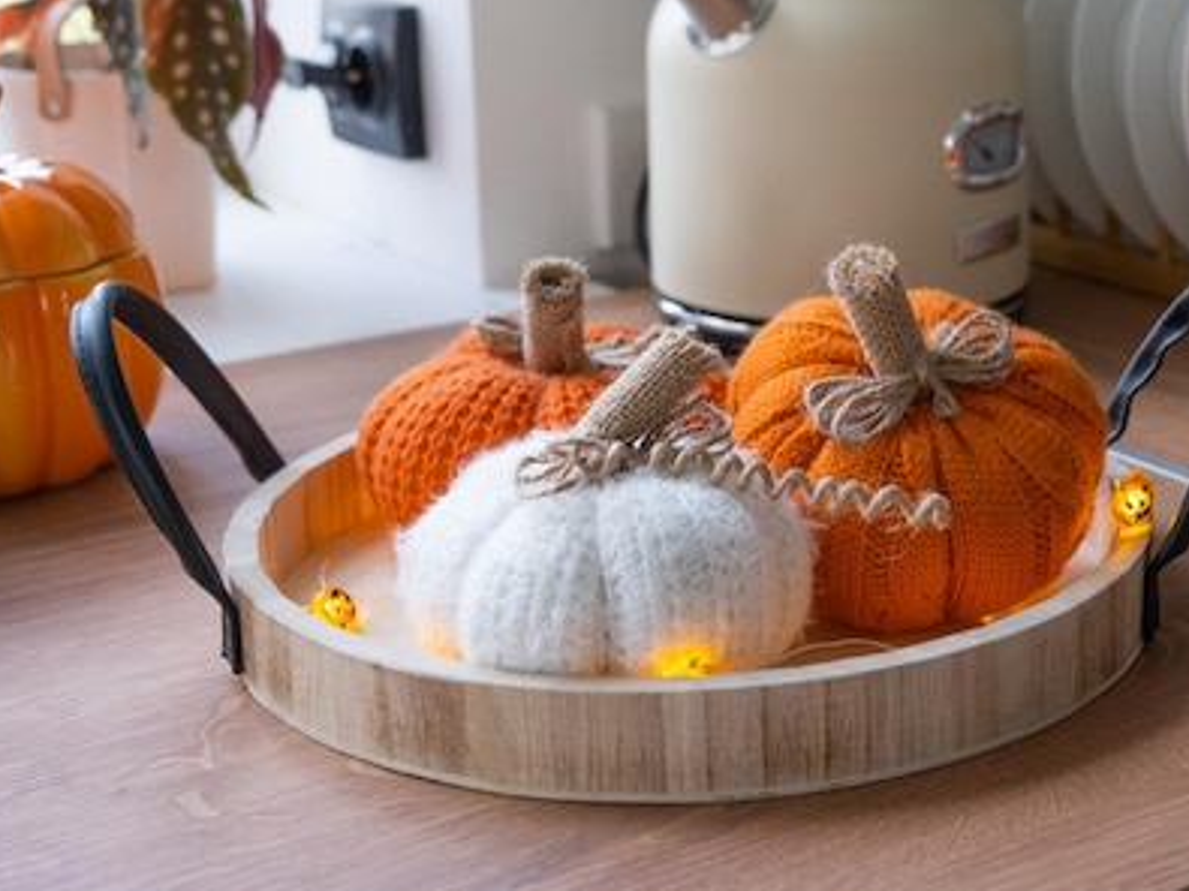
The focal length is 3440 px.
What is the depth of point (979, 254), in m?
1.553
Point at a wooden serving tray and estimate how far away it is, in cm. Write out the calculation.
Pixel: (648, 717)
Edge pixels: (251, 645), (1091, 699)
Apparent span = √((1091 − 251)² + (699 − 645)²) = 842 px
Real span ≈ 27.9 cm
Distance from the camera = focal length × real span / apparent span = 3440 × 27.9 / 842 = 114.0 cm
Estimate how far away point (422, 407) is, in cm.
124.4
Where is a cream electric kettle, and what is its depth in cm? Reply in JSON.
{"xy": [829, 52], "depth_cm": 150.1}
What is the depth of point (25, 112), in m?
1.610
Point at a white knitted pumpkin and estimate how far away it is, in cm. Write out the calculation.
Pixel: (612, 543)
Edge pixels: (398, 576), (799, 513)
Apparent span = √((799 − 398)² + (576 − 513)²) = 406 px
Real span ≈ 13.4 cm
Distance from the camera = focal length × real span / apparent span = 3440 × 13.4 / 406 = 113.5 cm
